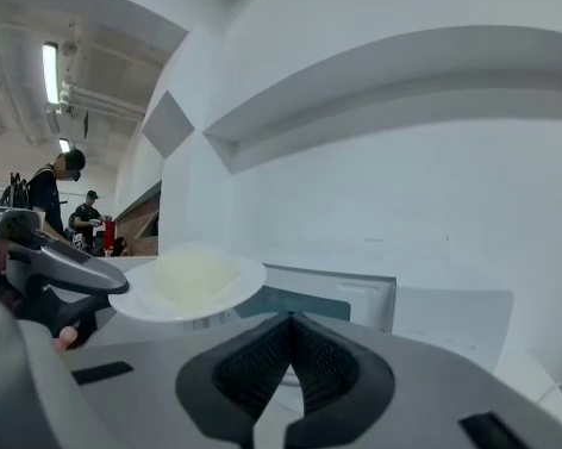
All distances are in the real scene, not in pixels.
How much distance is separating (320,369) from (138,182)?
2.221 meters

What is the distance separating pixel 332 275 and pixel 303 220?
0.360 meters

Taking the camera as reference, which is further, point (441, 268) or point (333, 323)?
point (441, 268)

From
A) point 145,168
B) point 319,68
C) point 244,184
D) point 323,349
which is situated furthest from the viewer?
point 145,168

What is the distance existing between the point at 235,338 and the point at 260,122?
70.0 cm

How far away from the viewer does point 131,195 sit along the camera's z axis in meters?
1.852

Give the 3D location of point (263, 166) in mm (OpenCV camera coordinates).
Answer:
(-66, -217, 652)

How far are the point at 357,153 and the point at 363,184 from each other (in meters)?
0.089

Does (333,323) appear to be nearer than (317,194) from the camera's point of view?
Yes

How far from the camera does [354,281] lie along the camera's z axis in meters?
0.167

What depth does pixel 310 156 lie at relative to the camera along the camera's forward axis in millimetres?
529

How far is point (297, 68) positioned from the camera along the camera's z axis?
0.378 metres

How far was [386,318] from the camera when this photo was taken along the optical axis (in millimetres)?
144

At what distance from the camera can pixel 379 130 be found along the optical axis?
1.312 feet

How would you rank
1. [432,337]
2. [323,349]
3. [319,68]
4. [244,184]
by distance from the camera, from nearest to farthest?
[323,349] < [432,337] < [319,68] < [244,184]

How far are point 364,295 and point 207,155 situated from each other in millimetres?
755

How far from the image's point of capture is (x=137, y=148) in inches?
78.62

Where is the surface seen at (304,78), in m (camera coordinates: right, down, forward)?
(0.055, -0.395, 0.400)

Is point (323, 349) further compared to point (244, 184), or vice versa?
point (244, 184)

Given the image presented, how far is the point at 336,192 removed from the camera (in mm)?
473

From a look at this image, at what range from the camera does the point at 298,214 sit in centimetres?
54.6

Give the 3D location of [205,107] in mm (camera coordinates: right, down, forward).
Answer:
(-329, -492, 662)

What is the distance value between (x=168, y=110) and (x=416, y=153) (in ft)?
2.988
